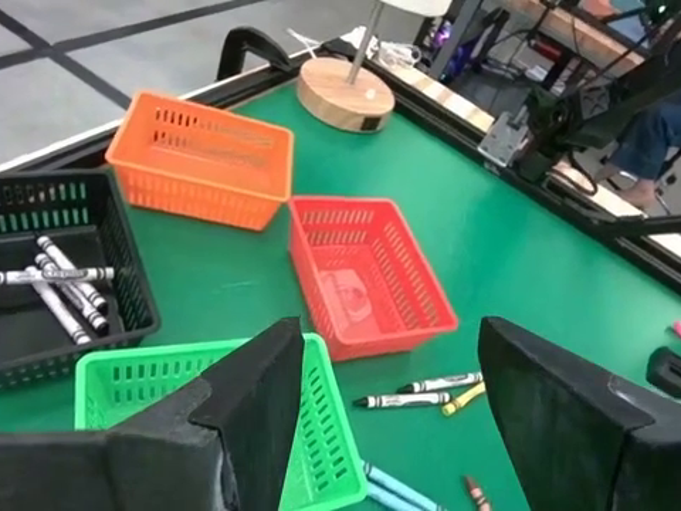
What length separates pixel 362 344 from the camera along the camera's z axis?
0.368 meters

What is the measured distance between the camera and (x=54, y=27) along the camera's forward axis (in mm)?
1804

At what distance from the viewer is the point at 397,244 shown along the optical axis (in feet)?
1.517

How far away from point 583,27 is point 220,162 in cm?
161.2

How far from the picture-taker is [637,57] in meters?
1.479

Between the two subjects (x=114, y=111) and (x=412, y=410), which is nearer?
(x=412, y=410)

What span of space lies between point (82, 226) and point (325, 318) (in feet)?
0.702

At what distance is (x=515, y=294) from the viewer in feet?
1.783

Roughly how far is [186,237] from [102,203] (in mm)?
77

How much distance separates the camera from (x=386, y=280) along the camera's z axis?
472 millimetres

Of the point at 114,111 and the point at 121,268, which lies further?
the point at 114,111

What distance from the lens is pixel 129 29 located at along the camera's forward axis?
2.000 meters

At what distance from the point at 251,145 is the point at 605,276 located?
0.518 meters

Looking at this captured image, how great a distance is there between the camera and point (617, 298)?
24.37 inches

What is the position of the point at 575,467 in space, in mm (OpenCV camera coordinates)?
(35, 32, 68)

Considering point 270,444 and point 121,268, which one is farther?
point 121,268

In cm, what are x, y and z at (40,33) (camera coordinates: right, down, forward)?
(-113.6, -84.1, 174.8)
